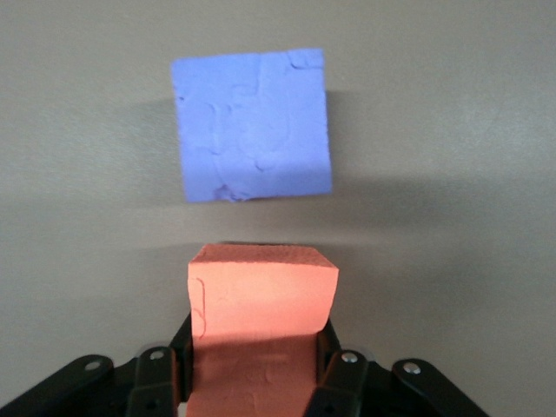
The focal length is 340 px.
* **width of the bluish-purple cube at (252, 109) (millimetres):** 60
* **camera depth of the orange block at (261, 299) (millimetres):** 133
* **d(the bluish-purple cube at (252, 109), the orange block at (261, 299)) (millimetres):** 76
